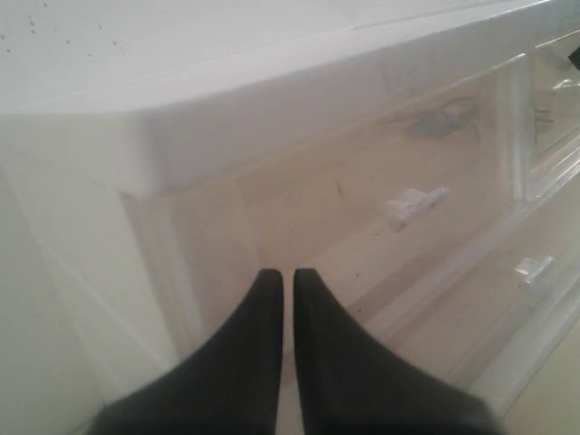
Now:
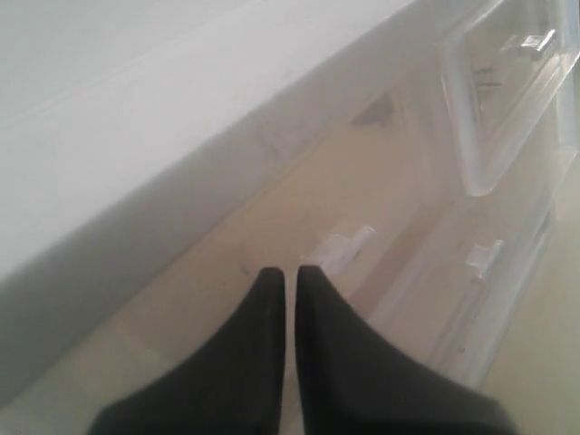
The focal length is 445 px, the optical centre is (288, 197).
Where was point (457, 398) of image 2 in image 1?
on the gripper
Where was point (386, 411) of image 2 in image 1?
on the gripper
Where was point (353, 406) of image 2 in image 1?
on the gripper
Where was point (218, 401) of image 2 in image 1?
on the gripper
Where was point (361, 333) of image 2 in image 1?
on the gripper
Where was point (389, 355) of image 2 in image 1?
on the gripper
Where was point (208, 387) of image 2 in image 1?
on the gripper
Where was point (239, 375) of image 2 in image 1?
on the gripper
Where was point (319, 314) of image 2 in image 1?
on the gripper
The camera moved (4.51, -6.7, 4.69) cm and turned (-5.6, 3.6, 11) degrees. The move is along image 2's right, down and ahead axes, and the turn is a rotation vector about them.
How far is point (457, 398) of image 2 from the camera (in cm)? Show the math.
Same point in image 1: it moves with the camera, so can't triangulate
Depth by eye ≈ 5.7 cm
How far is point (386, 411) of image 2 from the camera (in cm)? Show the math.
Same point in image 1: it moves with the camera, so can't triangulate
Depth by eye ≈ 5.3 cm
